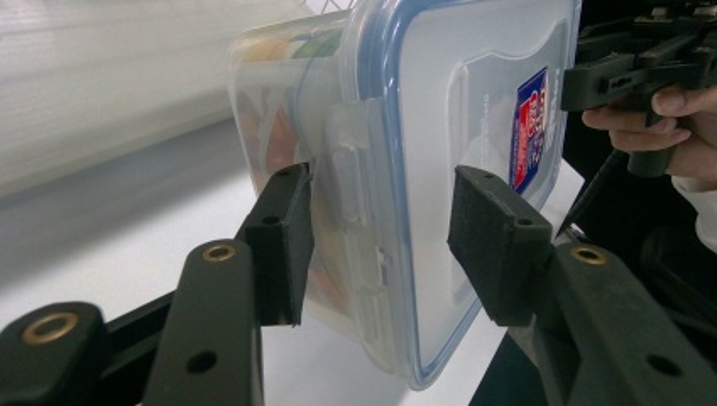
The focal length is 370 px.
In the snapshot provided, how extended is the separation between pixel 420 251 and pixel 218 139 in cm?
20.4

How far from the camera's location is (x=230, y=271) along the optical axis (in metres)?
0.069

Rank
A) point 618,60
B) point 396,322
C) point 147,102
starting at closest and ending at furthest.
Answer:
point 396,322 → point 618,60 → point 147,102

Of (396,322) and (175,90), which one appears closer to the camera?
(396,322)

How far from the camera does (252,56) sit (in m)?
0.135

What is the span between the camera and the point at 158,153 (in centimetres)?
24.5

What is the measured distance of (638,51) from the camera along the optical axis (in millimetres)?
236

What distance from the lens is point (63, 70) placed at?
22.9 cm

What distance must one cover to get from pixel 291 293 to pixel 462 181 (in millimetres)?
58

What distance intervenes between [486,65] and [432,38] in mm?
57

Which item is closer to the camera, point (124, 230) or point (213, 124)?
point (124, 230)

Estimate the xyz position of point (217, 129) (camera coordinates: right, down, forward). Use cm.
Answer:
(-10.6, -5.6, 27.5)

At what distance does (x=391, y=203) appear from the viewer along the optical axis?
0.104 meters

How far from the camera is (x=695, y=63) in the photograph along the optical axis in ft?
0.632

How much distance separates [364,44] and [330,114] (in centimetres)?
2.1

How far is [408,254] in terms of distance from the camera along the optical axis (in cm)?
11.4

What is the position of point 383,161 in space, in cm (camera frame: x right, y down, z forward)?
(0.7, -1.1, 10.1)
